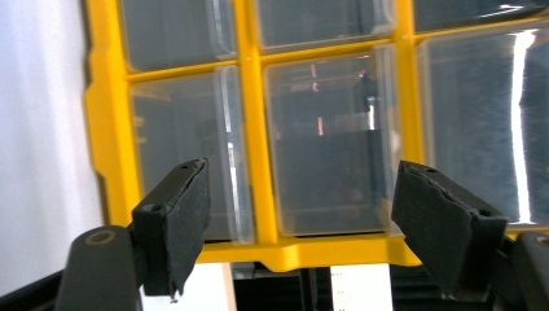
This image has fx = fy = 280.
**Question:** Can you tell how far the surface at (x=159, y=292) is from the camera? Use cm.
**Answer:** Around 7.3 centimetres

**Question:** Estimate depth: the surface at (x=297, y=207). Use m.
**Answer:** Around 0.184 metres

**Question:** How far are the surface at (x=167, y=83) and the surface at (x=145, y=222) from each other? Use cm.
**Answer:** Around 14.5 centimetres

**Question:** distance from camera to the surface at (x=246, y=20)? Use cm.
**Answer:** Around 17.8 centimetres

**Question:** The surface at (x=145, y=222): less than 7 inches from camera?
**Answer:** Yes

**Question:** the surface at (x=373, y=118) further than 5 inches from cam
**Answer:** Yes

